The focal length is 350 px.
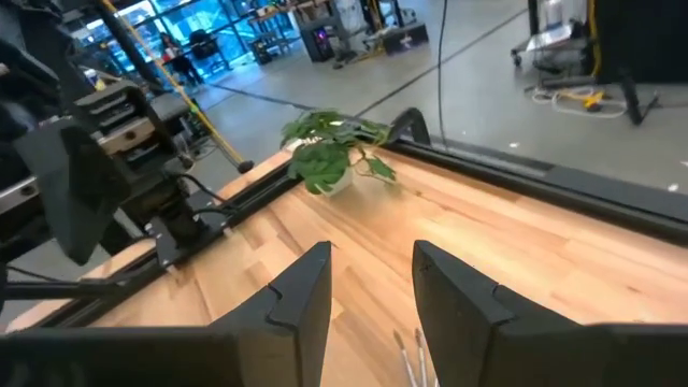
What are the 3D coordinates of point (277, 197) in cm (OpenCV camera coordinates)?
(-11.6, 0.2, 64.5)

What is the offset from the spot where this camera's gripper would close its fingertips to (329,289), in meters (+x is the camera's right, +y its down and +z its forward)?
(-0.013, 0.006, -0.017)

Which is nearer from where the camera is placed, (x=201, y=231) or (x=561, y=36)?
(x=201, y=231)

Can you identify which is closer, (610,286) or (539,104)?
(610,286)

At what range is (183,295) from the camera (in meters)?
0.513

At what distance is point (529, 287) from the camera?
1.071 feet

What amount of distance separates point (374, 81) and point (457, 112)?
4.527 feet

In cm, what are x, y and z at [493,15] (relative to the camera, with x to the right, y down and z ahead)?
(171.0, -201.5, 386.8)

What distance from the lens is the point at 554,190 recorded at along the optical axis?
390 millimetres

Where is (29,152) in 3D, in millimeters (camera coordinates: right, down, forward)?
(-155, -22, 173)

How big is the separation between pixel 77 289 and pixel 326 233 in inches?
15.18

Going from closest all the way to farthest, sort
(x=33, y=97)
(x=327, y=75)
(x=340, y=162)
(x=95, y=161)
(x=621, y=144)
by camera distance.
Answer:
(x=95, y=161) < (x=33, y=97) < (x=340, y=162) < (x=621, y=144) < (x=327, y=75)

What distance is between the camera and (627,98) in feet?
5.561

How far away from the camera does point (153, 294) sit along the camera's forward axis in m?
0.540

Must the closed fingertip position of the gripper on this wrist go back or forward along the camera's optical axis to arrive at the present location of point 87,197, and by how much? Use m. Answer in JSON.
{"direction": "forward", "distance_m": 0.070}

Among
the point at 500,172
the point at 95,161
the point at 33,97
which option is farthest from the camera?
the point at 500,172

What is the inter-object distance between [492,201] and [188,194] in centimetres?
46.1

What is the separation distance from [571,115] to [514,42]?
146.4cm

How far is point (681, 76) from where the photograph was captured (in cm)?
177.5

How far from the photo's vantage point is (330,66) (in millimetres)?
4722

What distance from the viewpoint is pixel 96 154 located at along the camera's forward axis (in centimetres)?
19.3

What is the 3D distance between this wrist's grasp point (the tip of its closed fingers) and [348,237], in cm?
37.4

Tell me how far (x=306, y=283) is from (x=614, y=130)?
7.033 feet

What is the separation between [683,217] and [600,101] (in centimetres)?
205.1

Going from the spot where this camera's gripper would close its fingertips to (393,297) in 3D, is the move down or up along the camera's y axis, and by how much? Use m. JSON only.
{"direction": "down", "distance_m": 0.090}

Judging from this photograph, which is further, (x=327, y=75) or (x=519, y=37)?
(x=327, y=75)

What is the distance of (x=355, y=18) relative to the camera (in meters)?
4.773
